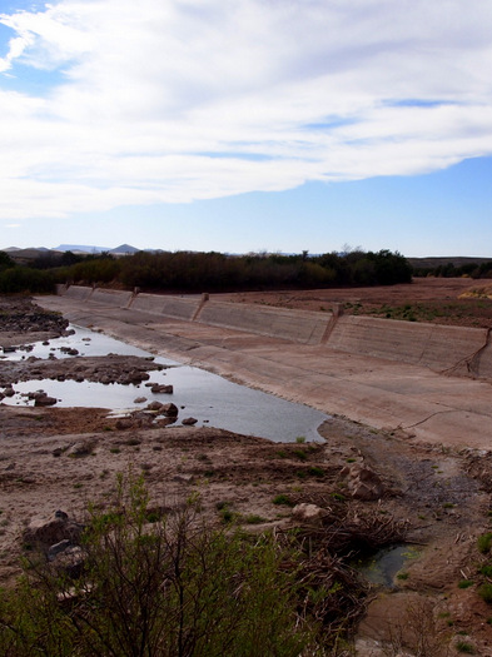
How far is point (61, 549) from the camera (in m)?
6.594
